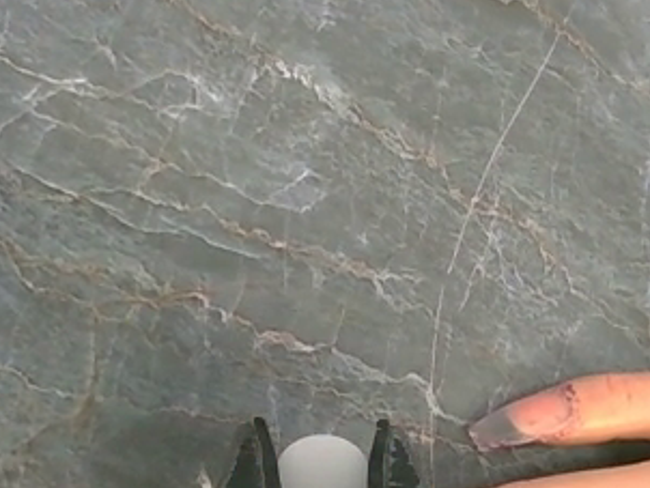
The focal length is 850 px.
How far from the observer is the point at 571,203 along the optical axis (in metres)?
0.23

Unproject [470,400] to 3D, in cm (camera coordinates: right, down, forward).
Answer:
(3.5, 3.8, 20.0)

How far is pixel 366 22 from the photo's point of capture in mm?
218

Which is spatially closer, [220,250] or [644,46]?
[220,250]

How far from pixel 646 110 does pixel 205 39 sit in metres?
0.13

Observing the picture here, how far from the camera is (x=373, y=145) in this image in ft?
0.69

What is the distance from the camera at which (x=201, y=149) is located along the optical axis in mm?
191

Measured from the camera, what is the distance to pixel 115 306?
17.4 centimetres

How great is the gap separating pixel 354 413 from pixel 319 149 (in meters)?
0.06

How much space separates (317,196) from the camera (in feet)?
0.65

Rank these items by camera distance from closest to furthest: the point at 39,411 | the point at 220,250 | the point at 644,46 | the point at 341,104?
the point at 39,411 → the point at 220,250 → the point at 341,104 → the point at 644,46

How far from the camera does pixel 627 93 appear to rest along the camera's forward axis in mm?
247

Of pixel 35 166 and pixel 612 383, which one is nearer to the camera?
pixel 35 166

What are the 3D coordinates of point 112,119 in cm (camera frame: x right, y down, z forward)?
(-4.5, -2.6, 18.5)

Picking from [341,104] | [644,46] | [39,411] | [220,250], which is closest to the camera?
[39,411]

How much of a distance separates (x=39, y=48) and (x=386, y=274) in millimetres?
90

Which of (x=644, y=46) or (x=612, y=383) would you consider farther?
(x=644, y=46)

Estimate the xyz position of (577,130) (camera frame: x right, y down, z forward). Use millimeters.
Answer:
(70, -31, 236)

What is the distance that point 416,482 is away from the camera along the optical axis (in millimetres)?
113

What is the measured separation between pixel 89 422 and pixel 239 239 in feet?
0.17

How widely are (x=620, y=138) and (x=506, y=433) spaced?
0.10 meters

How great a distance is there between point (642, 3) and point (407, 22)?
8.4 centimetres

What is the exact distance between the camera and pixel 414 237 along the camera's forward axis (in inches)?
8.12
